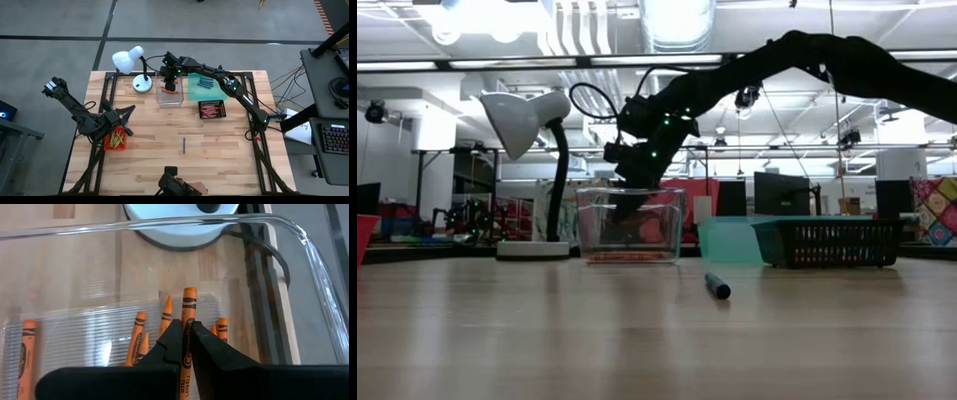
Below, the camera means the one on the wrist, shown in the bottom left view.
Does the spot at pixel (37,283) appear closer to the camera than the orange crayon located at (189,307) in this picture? No.
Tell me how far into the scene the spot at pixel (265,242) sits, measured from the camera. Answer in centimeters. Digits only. 18.1
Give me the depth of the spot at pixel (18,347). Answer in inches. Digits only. 6.3
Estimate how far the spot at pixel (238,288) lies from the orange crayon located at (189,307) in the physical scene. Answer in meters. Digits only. 0.103
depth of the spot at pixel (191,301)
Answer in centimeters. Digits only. 10.6
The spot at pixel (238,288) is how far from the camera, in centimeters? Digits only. 18.7
